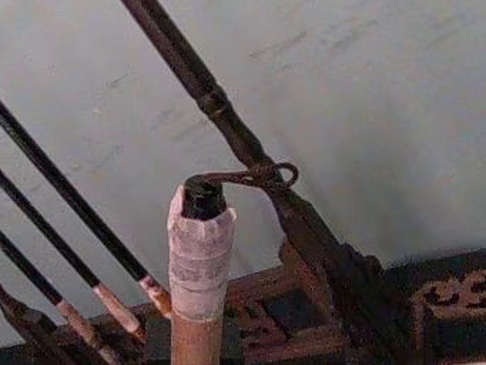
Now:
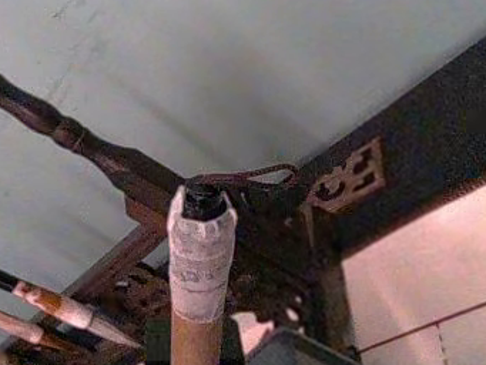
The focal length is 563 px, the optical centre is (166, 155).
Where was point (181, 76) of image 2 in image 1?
[338, 145]
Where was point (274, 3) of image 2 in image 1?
[456, 114]
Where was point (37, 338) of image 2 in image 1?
[133, 328]
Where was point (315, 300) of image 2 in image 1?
out of view
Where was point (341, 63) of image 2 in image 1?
out of view
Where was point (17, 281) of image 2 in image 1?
[146, 274]
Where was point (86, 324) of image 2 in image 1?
hidden
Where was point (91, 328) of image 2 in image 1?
hidden
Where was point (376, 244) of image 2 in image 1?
[481, 364]
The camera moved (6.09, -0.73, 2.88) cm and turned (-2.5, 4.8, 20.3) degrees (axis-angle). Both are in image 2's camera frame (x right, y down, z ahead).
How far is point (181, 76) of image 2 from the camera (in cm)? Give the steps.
In image 1: (338, 145)
Lens distortion: small
With the camera's turn undone = (338, 145) rotated by (2.5, -4.8, -20.3) degrees = (271, 71)
Parallax in x = 271 − 181 = 90 px
Pixels from centre = 271 − 166 = 105 px
Depth = (focal length × move right − pixels from centre × move ahead) ÷ parallax = (563 × 6.09 − 105 × 2.88) ÷ 90 = (3428.67 − 302.4) ÷ 90 = 3126.27 ÷ 90 = 34.7 cm
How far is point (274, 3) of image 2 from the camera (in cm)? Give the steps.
In image 1: (456, 114)
Lens distortion: small
With the camera's turn undone = (456, 114) rotated by (2.5, -4.8, -20.3) degrees = (366, 4)
Parallax in x = 366 − 274 = 92 px
Pixels from centre = 366 − 166 = 200 px
Depth = (focal length × move right − pixels from centre × move ahead) ÷ parallax = (563 × 6.09 − 200 × 2.88) ÷ 92 = (3428.67 − 576) ÷ 92 = 2852.67 ÷ 92 = 31.0 cm
